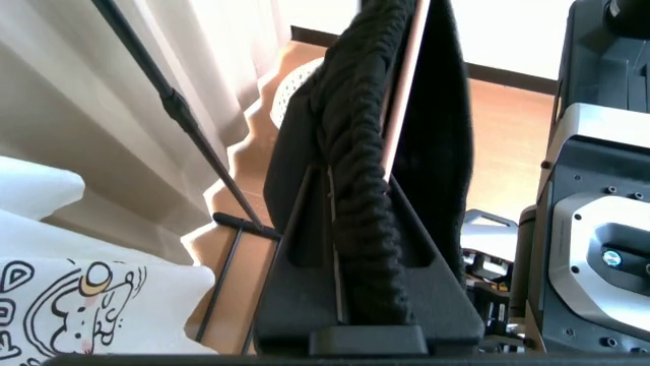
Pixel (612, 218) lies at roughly 37.0 cm from the camera.
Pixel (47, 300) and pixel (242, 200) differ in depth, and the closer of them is pixel (47, 300).
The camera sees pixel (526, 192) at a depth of 134.4 cm.
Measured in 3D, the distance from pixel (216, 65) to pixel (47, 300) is 82.9 cm.
